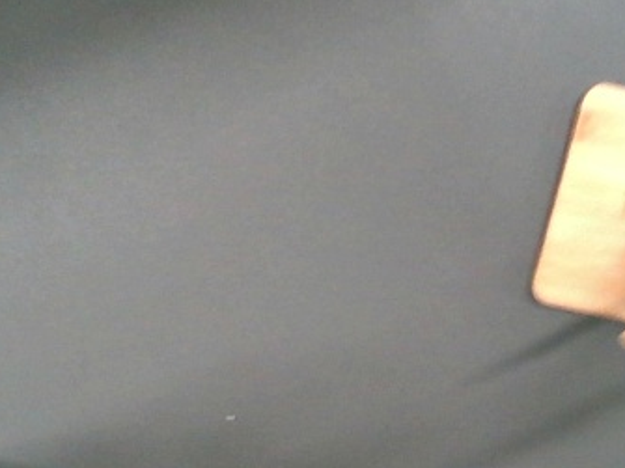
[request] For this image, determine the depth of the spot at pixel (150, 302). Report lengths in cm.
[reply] 57.7 centimetres
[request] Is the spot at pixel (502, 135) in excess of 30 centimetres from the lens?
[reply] yes
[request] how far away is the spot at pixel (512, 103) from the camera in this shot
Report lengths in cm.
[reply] 52.2 centimetres
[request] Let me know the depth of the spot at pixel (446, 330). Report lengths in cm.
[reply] 55.4 centimetres
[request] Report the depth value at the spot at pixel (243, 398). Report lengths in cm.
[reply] 58.1 centimetres
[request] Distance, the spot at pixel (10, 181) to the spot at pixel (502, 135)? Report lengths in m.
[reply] 0.380 metres
